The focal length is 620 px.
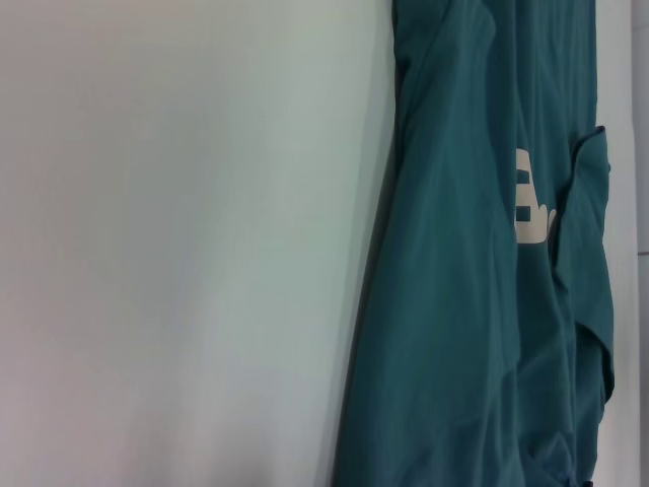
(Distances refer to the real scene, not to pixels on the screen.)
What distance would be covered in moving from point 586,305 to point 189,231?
403mm

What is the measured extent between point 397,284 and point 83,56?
12.9cm

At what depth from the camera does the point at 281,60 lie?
0.182m

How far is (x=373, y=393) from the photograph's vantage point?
0.666 ft

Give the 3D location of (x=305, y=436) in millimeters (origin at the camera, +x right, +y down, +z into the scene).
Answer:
(-4, 56, 183)

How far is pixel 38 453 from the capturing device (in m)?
0.112

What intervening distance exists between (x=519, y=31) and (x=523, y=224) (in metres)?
0.121

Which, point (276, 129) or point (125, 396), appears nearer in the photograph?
point (125, 396)

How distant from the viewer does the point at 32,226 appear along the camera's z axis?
0.113 m

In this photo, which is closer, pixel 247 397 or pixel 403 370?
pixel 247 397

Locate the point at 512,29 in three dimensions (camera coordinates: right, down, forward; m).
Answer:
(0.108, -0.122, 0.348)

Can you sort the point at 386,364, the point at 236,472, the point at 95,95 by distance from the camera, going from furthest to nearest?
the point at 386,364 > the point at 236,472 > the point at 95,95

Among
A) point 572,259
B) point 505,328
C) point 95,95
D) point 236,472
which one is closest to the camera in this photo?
point 95,95

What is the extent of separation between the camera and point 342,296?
8.05 inches

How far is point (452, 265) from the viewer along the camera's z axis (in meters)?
0.257

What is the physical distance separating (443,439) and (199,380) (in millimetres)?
133

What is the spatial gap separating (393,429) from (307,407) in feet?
0.130

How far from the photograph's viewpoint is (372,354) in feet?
0.678

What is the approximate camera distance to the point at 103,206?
12.7cm

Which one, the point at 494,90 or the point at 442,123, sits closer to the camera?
the point at 442,123

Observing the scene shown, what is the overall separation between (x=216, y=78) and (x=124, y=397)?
81 millimetres

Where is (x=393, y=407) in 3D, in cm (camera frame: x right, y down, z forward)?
(2.6, 5.4, 21.0)

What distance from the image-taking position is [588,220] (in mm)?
488
